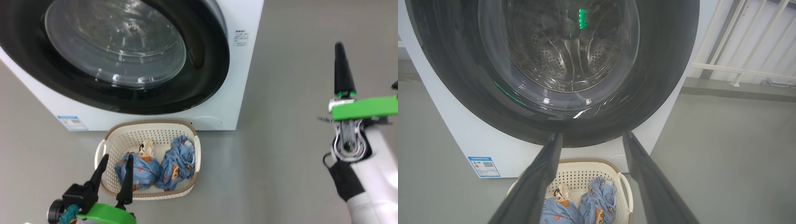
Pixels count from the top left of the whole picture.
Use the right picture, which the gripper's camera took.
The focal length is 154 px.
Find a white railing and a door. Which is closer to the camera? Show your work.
White railing: pixel (740, 72), depth ≈ 115.8 cm
Door: pixel (662, 77), depth ≈ 31.5 cm
Depths: 31.5 < 115.8
Answer: door
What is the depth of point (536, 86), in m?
0.374
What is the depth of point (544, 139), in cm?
37.2
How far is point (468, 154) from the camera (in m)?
0.430
